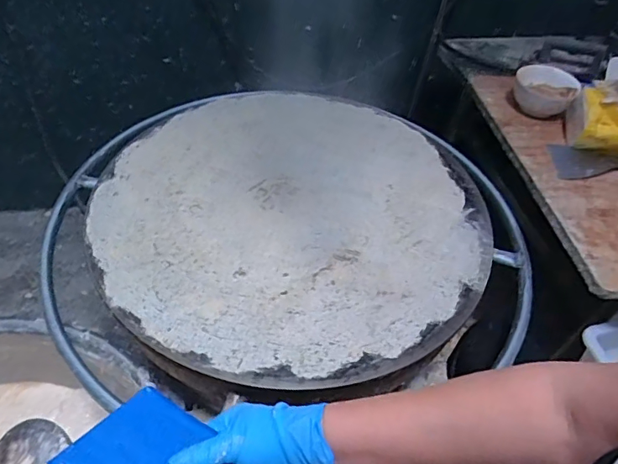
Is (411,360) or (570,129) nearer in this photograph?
(411,360)

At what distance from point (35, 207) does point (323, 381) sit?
51.44 inches

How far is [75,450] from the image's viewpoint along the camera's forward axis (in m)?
0.409

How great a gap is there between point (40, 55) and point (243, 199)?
0.749 m

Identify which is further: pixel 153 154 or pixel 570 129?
pixel 570 129

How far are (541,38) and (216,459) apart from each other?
1.166 m

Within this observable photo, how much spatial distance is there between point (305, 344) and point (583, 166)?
60.8cm

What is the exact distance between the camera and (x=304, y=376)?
519 mm

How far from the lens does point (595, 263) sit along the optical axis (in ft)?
2.245

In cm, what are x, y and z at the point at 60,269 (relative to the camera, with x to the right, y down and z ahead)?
(-68.8, 10.3, 127.0)

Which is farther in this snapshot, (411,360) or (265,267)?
(265,267)

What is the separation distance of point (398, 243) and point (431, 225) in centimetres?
6.0

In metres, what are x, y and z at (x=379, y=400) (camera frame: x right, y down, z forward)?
(0.060, 0.146, 0.408)

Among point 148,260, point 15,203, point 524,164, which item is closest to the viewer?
point 148,260

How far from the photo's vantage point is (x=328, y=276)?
2.014 feet

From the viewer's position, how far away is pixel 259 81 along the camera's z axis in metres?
1.245

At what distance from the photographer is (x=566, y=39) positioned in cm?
109.9

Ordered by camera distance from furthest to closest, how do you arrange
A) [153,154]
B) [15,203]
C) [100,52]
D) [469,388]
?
[15,203], [100,52], [153,154], [469,388]

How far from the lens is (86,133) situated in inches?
50.17

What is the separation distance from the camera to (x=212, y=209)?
0.679 metres

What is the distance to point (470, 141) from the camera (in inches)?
48.67

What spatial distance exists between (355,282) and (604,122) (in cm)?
54.4

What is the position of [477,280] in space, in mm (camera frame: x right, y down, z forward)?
(222, 64, 626)
